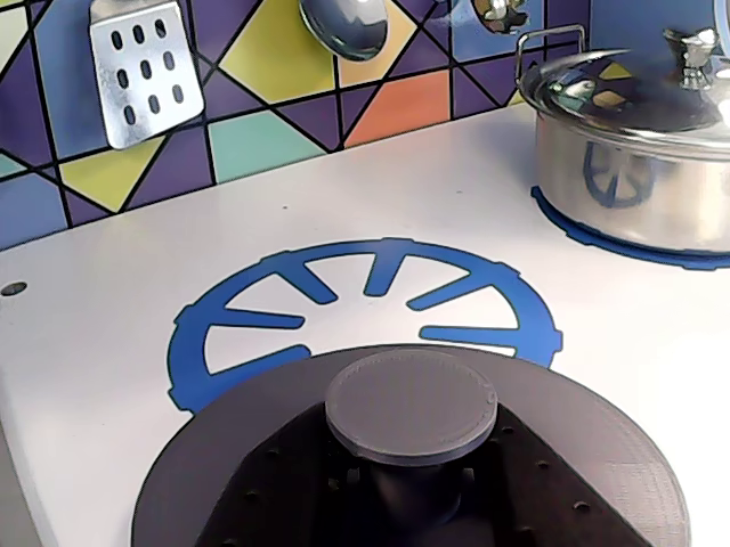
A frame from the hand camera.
depth order the spot at pixel [73, 339] vs the spot at pixel [118, 480] - farther ... the spot at pixel [73, 339]
the spot at pixel [437, 334] distance to camera ... 20 centimetres
ladle pixel ... [341, 23]
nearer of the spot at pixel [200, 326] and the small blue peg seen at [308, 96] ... not found
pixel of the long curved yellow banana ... not in view
